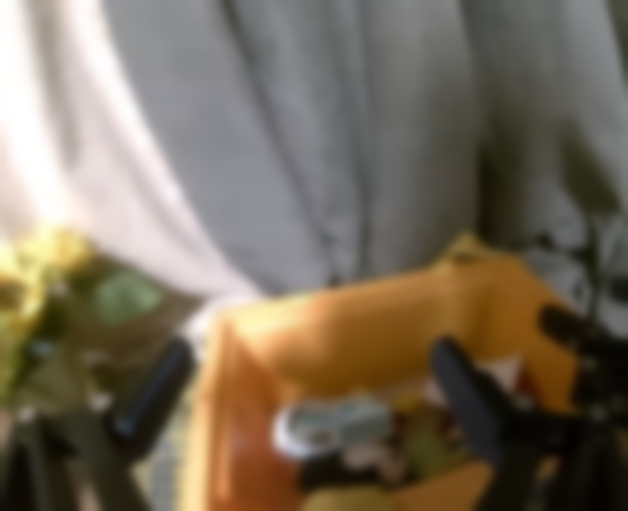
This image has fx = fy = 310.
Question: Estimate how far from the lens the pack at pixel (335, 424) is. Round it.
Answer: roughly 18cm

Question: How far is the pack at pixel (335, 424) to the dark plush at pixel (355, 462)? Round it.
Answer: roughly 3cm

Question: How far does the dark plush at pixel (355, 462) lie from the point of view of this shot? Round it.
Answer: roughly 17cm

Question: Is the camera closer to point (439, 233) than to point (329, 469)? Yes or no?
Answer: no

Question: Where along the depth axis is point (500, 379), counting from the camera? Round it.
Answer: roughly 22cm

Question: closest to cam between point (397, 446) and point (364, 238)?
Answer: point (397, 446)

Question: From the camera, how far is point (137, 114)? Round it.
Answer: roughly 29cm

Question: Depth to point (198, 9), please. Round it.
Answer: roughly 17cm

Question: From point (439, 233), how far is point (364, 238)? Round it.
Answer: roughly 8cm

